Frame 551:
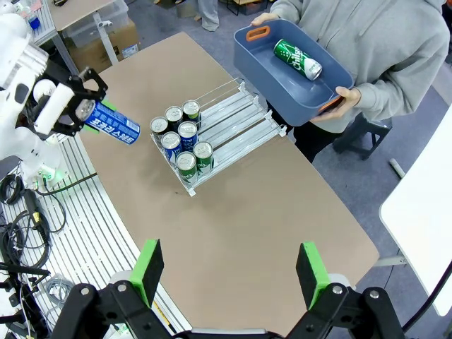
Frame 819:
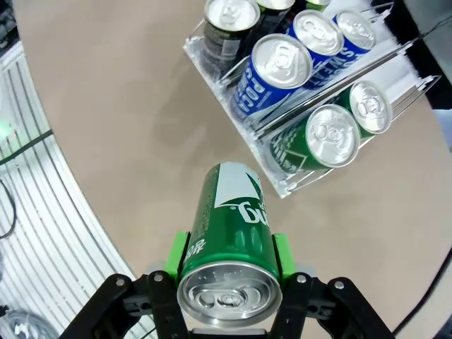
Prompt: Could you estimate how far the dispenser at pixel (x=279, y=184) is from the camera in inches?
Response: 12.8

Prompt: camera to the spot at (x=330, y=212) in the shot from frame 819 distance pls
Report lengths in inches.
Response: 13.3

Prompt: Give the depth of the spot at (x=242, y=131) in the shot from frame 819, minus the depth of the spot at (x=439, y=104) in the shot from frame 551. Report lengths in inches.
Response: -71.5

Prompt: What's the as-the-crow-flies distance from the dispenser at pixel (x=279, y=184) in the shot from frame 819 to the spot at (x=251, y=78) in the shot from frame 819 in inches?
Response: 6.3

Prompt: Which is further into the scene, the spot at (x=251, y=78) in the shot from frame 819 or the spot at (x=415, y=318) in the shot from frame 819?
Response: spot at (x=415, y=318) in the shot from frame 819

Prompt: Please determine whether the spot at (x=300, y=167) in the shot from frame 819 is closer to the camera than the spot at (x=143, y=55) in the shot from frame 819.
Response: Yep.

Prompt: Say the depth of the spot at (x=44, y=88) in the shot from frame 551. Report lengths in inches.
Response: 11.7

